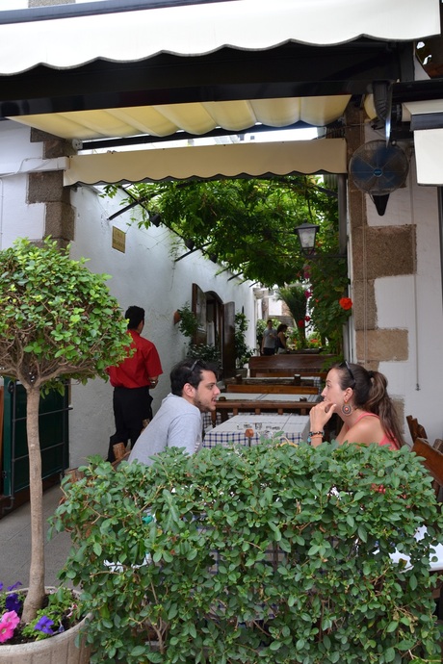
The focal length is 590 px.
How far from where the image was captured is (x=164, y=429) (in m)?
2.63

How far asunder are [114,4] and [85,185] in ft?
8.56

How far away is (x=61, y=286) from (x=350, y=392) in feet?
4.86

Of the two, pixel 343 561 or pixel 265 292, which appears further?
pixel 265 292

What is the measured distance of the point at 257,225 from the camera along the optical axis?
823 centimetres

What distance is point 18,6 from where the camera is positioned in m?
3.91

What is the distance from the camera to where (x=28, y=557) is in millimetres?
3848

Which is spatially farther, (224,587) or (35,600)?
(35,600)

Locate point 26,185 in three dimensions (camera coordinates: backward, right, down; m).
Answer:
(-5.44, -1.79, -1.35)

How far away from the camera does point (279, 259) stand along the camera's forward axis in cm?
964

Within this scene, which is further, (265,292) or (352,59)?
(265,292)

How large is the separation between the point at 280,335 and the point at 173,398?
1278 cm

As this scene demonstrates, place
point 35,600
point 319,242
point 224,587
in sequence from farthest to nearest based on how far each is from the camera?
point 319,242 > point 35,600 > point 224,587

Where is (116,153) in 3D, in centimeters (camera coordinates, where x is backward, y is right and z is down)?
(-497, -89, -150)

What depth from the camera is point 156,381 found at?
18.1 ft

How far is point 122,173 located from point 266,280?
5595 mm

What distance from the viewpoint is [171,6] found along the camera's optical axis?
279cm

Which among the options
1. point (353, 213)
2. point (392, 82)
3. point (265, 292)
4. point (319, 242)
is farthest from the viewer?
point (265, 292)

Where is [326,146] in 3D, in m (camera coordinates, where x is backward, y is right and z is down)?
(-4.67, 0.83, -1.46)

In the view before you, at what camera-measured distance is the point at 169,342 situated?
943cm

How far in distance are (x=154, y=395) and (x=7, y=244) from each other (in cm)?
393

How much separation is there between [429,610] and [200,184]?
6063 mm

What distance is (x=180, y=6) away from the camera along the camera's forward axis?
2783 mm
